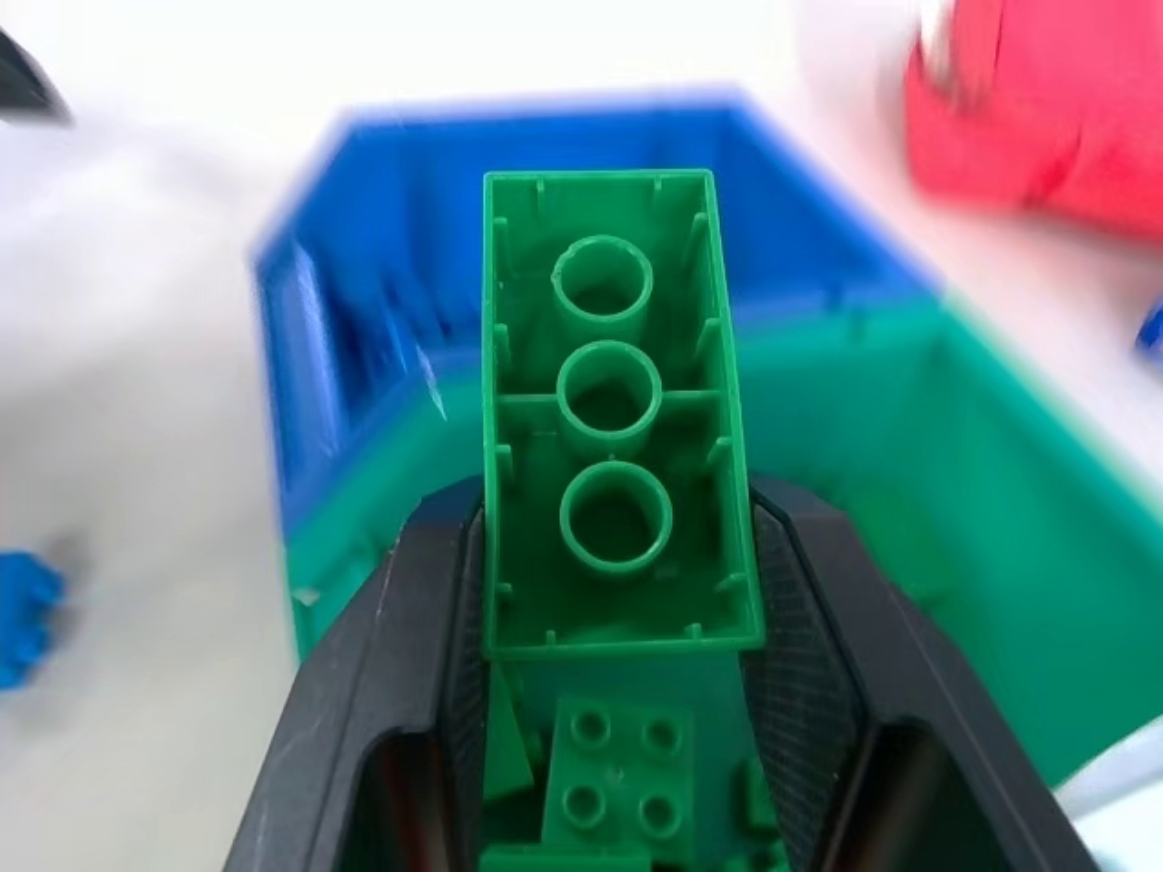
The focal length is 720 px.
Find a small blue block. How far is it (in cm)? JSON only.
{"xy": [29, 585], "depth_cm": 17.8}
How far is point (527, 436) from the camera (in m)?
0.09
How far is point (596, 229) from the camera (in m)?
0.10
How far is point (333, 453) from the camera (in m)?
0.17
